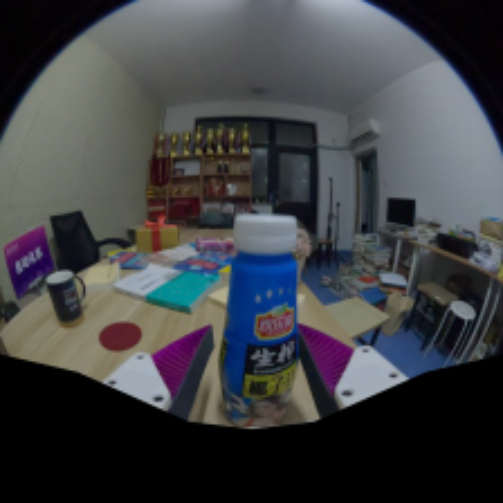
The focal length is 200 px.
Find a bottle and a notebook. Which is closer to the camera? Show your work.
Bottle: at (259, 349), depth ~ 10.1 cm
Notebook: at (185, 293), depth ~ 42.8 cm
Compare the depths: 10.1 < 42.8
Closer to the camera: bottle
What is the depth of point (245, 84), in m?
2.367
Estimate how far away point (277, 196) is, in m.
3.409
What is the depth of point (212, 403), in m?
0.169
